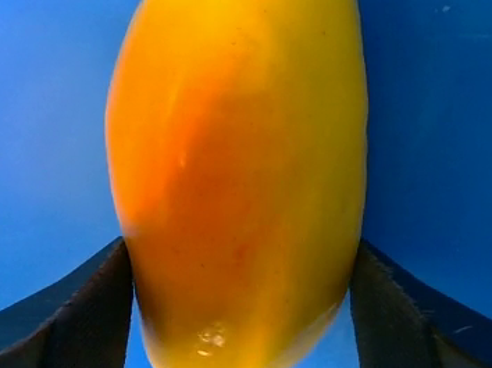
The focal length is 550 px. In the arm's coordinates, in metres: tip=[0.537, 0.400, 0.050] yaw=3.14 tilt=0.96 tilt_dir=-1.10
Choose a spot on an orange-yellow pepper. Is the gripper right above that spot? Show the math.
Orange-yellow pepper: pixel (236, 131)
Spot straight below the gripper: (238, 278)
Gap right in the picture ≈ 0.022 m
Gap up in the picture ≈ 0.037 m
Picture right, in the arm's axes = (cos(yaw), sin(yaw)) = (cos(3.14), sin(3.14)) = (-1.000, 0.002)
Picture up, in the arm's axes = (-sin(yaw), cos(yaw)) = (-0.002, -1.000)
Move = gap right · picture right + gap up · picture up = 0.022 · (-1.000, 0.002) + 0.037 · (-0.002, -1.000) = (-0.022, -0.037) m
New position = tip + move = (0.537, 0.400) + (-0.022, -0.037) = (0.515, 0.363) m
Length of the move = √((-0.022)² + (-0.037)²) = 0.043 m
Lined up (within 0.02 m)? 0.043 ≥ 0.02, so no
